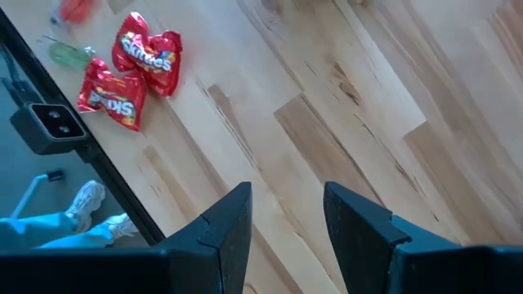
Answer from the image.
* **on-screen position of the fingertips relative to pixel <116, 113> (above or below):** below
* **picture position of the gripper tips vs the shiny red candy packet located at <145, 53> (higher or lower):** lower
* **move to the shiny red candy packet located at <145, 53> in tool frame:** left: 0.136 m, up: 0.051 m, forward: 0.191 m
